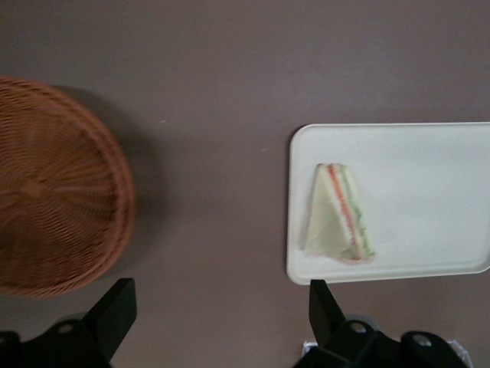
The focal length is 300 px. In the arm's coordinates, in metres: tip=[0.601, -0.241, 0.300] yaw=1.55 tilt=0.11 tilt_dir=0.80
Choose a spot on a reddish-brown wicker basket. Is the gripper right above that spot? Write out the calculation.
Reddish-brown wicker basket: pixel (53, 199)
Spot straight below the gripper: (222, 176)
Offset right in the picture ≈ -0.242 m
Offset up in the picture ≈ -0.024 m
Picture right, in the arm's axes = (cos(yaw), sin(yaw)) = (cos(1.55), sin(1.55)) = (0.021, 1.000)
Picture up, in the arm's axes = (-sin(yaw), cos(yaw)) = (-1.000, 0.021)
Move = offset right · picture right + offset up · picture up = -0.242 · (0.021, 1.000) + (-0.024) · (-1.000, 0.021) = (0.019, -0.243) m
Goal = tip + move = (0.601, -0.241) + (0.019, -0.243) = (0.620, -0.484) m
Distance to move = √(0.019² + (-0.243)²) = 0.244 m
Lined up (within 0.02 m)? 0.244 ≥ 0.02, so no
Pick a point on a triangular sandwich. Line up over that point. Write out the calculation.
Triangular sandwich: pixel (338, 215)
Spot straight below the gripper: (222, 176)
Offset right in the picture ≈ 0.176 m
Offset up in the picture ≈ -0.061 m
Picture right, in the arm's axes = (cos(yaw), sin(yaw)) = (cos(1.55), sin(1.55)) = (0.021, 1.000)
Picture up, in the arm's axes = (-sin(yaw), cos(yaw)) = (-1.000, 0.021)
Move = offset right · picture right + offset up · picture up = 0.176 · (0.021, 1.000) + (-0.061) · (-1.000, 0.021) = (0.065, 0.175) m
Goal = tip + move = (0.601, -0.241) + (0.065, 0.175) = (0.666, -0.066) m
Distance to move = √(0.065² + 0.175²) = 0.187 m
Lined up to begin with (within 0.02 m)? 0.187 ≥ 0.02, so no
